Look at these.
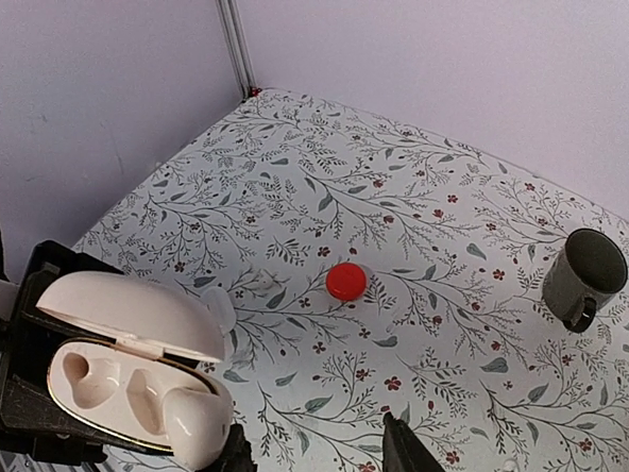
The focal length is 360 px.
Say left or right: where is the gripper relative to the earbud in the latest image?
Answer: right
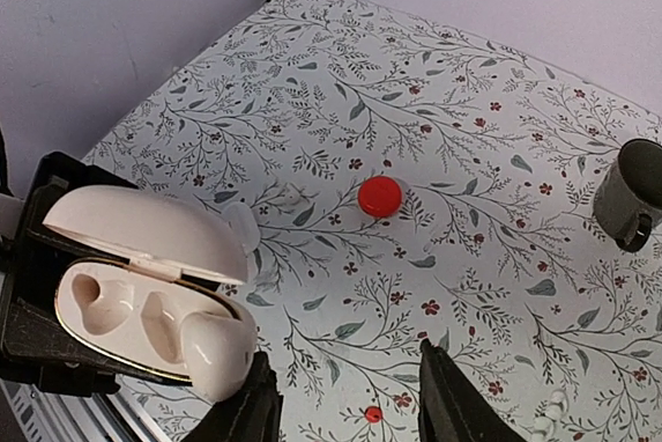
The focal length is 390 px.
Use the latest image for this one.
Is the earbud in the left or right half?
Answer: left
